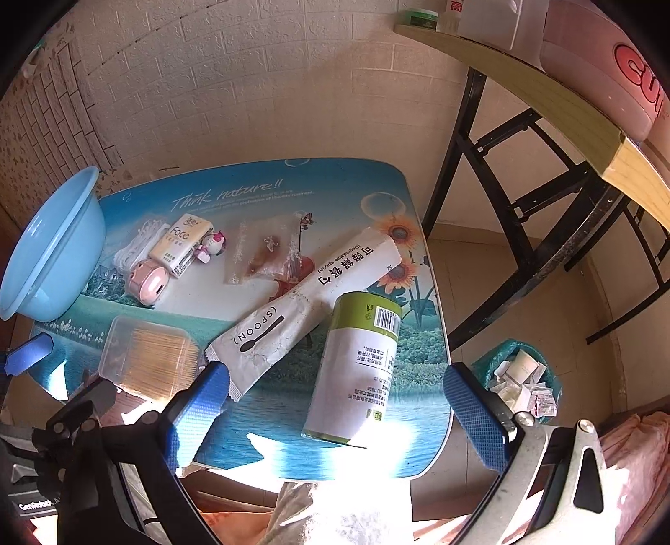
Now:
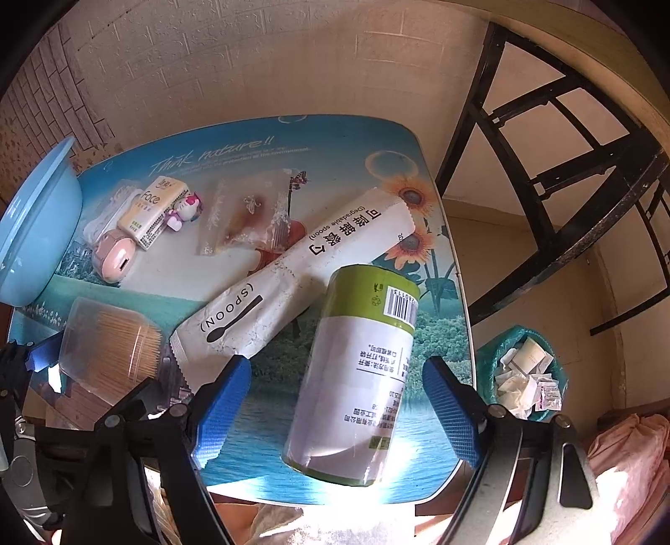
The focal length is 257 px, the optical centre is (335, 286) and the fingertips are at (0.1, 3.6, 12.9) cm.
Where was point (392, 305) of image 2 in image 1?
[380, 319]
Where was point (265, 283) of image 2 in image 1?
[286, 306]
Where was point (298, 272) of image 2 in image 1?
[311, 298]
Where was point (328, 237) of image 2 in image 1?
[332, 271]
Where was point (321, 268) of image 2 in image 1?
[328, 295]
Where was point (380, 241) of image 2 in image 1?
[373, 272]
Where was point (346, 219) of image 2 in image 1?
[346, 256]
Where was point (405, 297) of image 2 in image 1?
[389, 314]
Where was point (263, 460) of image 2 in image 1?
[285, 444]
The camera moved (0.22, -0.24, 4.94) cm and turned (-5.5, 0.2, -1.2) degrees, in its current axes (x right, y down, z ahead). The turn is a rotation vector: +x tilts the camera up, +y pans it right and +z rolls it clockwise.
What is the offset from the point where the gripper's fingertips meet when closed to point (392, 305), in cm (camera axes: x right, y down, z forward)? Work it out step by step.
In image 1: (380, 319)
Lens distortion: small
Corrected for the turn = (380, 319) rotated by (5.5, -0.2, 1.2) degrees = (378, 295)
Parallax in x = 378 − 392 = -14 px
Pixels from centre = 378 − 335 = 43 px
Depth = (focal length × move right − pixels from centre × move ahead) / parallax = (257 × 0.22 − 43 × 4.94) / (-14) = (56.54 − 212.42) / (-14) = -155.88 / (-14) = 11.1 cm
Right of the camera = (x − centre x) × depth / focal length = (392 − 335) × 11.1 / 257 = 2.5 cm
Down from the camera = (y − centre y) × depth / focal length = (305 − 286) × 11.1 / 257 = 0.8 cm
Offset = (right, down, depth) − fingertips = (2.5, 0.8, 11.1) − (0.1, 3.6, 12.9) = (2.4, -2.8, -1.8) cm
Between the fingers? no
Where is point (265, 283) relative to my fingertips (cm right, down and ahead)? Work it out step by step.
In image 1: (286, 306)
Lens distortion: small
Corrected for the turn = (286, 306) rotated by (5.5, -0.2, 1.2) degrees = (285, 280)
Parallax in x = 285 − 265 = 20 px
Pixels from centre = 285 − 335 = -50 px
Depth = (focal length × move right − pixels from centre × move ahead) / parallax = (257 × 0.22 − (-50) × 4.94) / 20 = (56.54 − (-247)) / 20 = 303.54 / 20 = 15.2 cm
Right of the camera = (x − centre x) × depth / focal length = (265 − 335) × 15.2 / 257 = -4.1 cm
Down from the camera = (y − centre y) × depth / focal length = (283 − 286) × 15.2 / 257 = -0.2 cm
Offset = (right, down, depth) − fingertips = (-4.1, -0.2, 15.2) − (0.1, 3.6, 12.9) = (-4.2, -3.8, 2.3) cm
Between the fingers? no
